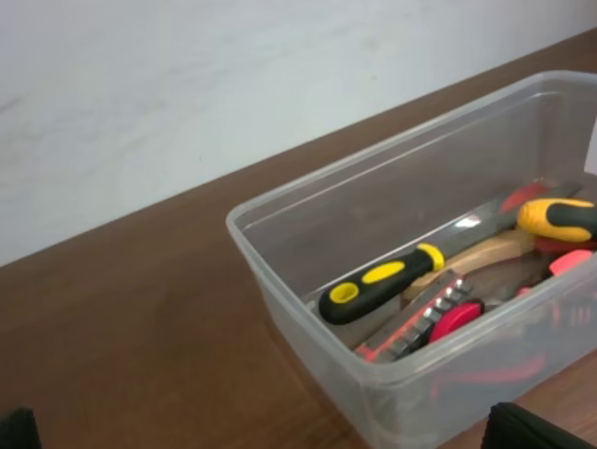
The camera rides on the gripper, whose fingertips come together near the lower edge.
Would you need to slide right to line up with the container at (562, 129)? yep
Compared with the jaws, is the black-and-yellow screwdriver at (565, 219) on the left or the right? right
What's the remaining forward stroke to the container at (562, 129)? 34 centimetres
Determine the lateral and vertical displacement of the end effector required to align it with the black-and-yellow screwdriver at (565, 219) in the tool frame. 22 centimetres to the right and 5 centimetres down
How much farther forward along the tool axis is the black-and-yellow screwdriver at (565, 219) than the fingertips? 25 centimetres
